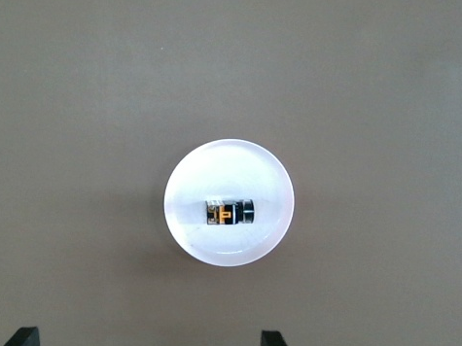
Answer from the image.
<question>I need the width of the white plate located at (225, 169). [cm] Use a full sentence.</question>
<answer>The width across the white plate located at (225, 169) works out to 18.4 cm.</answer>
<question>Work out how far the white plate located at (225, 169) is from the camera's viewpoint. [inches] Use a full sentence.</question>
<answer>The estimated depth of the white plate located at (225, 169) from the camera is 21.4 in.</answer>
